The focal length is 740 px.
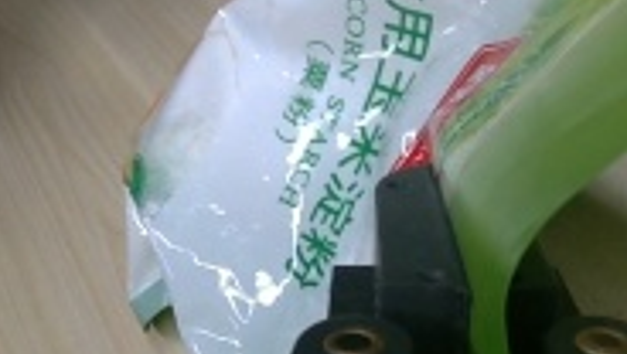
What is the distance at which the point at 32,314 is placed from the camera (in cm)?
27.0

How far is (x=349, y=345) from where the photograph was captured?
0.240ft

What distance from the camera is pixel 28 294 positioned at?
0.276m

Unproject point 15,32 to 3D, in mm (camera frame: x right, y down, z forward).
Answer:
(-138, -67, 356)

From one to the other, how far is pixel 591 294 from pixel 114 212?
0.555 ft

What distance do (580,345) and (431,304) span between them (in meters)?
0.016

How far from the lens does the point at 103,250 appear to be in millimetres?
266

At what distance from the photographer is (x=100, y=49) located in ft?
1.048

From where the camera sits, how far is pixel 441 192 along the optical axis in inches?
4.18

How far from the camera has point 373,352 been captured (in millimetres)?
71

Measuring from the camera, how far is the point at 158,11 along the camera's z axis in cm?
31.1

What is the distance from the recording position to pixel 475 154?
0.317ft

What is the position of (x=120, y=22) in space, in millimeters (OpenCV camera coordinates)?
(-80, -66, 321)

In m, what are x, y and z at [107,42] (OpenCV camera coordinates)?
(-0.086, -0.057, 0.319)

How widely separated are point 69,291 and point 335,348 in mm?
214
